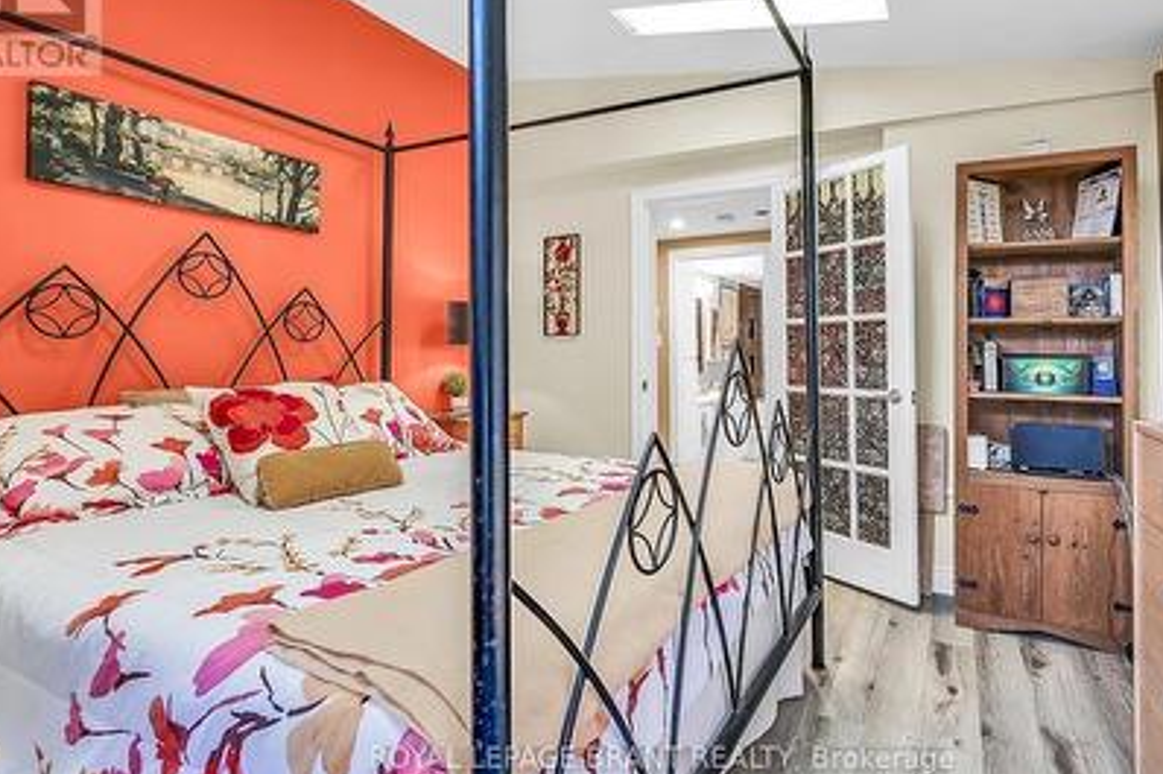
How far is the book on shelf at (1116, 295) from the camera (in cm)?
271.5
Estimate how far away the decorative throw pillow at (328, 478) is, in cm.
196.3
